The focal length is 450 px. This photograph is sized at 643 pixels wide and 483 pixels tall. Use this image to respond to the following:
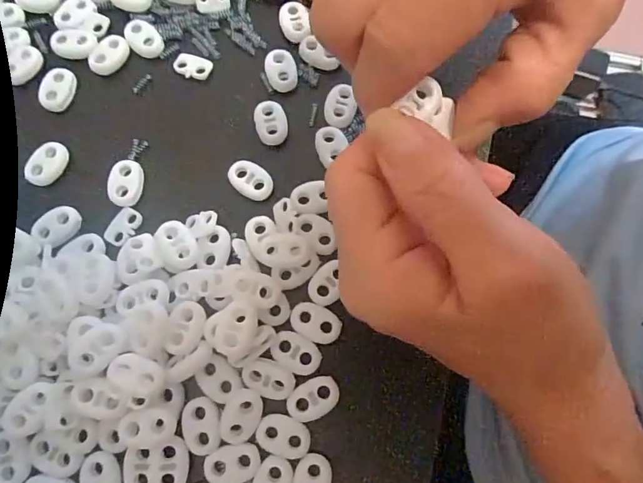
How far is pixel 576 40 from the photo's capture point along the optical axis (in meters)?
0.134

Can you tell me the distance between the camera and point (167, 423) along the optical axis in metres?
0.182

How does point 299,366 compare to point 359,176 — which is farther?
point 299,366

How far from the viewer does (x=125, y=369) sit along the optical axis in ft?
0.596

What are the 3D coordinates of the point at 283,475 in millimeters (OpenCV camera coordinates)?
(-15, 94, 182)

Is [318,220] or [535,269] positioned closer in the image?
[535,269]

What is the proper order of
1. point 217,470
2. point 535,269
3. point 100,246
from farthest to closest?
point 100,246 > point 217,470 > point 535,269

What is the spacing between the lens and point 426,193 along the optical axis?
0.125 m

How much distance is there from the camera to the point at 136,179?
8.46 inches

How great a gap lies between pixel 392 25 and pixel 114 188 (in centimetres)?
15.0

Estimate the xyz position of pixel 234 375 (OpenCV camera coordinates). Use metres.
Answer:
(-0.037, 0.057, 0.191)

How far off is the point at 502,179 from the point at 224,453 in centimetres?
15.5

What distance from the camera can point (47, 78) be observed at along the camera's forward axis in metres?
0.226

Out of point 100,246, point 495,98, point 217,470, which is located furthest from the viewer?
point 100,246

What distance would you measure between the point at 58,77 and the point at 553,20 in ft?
0.728

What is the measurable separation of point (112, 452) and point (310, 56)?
0.202 meters

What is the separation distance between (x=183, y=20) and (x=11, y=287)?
0.509ft

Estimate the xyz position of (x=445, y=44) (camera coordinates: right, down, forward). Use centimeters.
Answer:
(3.4, -5.4, 12.4)

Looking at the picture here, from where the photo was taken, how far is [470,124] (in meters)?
0.146

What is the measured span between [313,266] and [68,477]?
0.431 ft

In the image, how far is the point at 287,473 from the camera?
7.17 inches

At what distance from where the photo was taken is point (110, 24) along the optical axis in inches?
9.41

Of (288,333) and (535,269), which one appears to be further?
(288,333)
